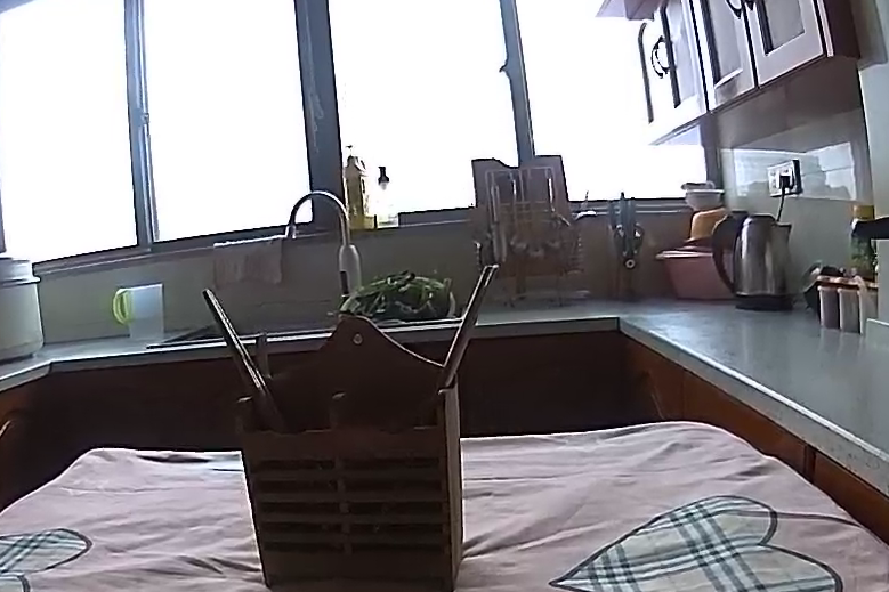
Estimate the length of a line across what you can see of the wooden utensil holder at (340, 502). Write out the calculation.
Real size ≈ 14.9 cm
Opposite edges: (249, 500), (461, 488)
Apparent size = √((461 − 249)² + (500 − 488)²) = 212 px
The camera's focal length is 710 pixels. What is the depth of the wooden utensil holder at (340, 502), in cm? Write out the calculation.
Distance = focal length × real size / apparent size = 710 × 14.9 / 212 = 49.9 cm
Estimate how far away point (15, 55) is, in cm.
230.8
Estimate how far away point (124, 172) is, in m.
2.35
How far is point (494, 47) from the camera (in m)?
2.11
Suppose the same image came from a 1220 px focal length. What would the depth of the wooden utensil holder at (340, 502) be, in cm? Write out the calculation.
Distance = focal length × real size / apparent size = 1220 × 14.9 / 212 = 85.7 cm
